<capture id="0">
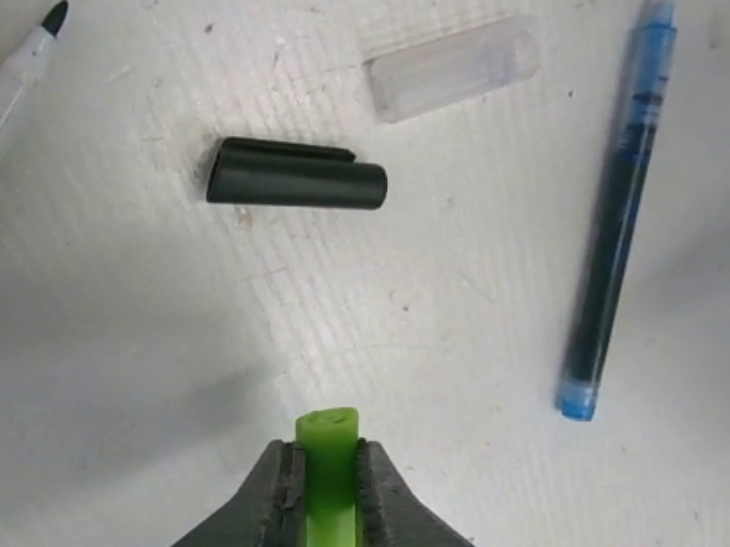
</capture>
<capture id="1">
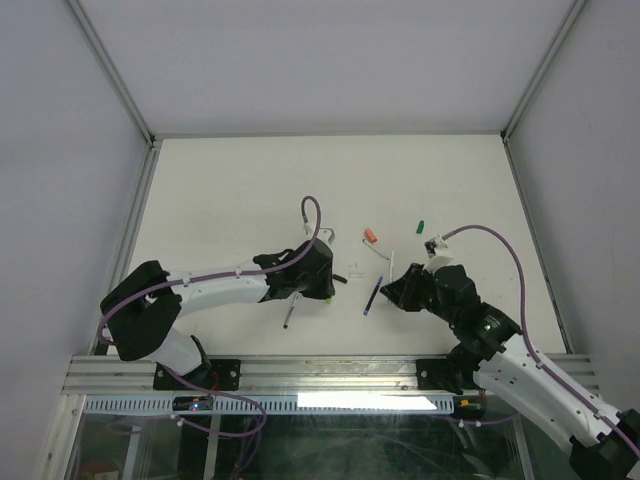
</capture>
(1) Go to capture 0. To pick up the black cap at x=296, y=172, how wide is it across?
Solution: about 1.4cm
